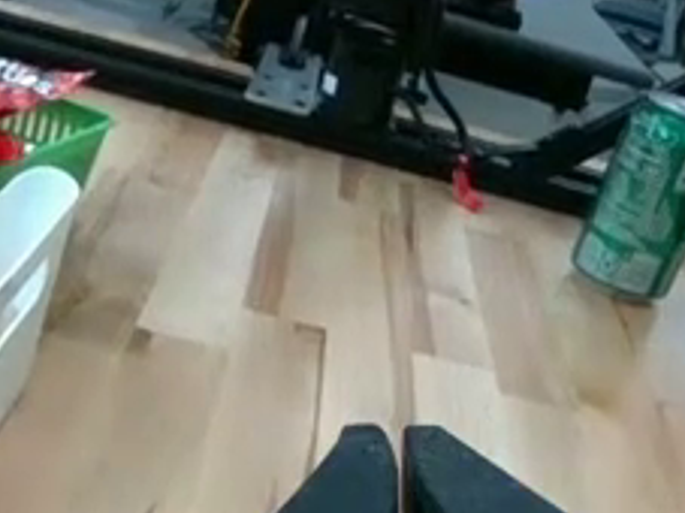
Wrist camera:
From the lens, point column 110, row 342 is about 42 cm away.
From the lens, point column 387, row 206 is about 67 cm away.
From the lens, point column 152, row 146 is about 65 cm away.
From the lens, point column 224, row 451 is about 38 cm away.
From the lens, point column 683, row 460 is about 46 cm away.
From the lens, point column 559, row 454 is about 44 cm away.
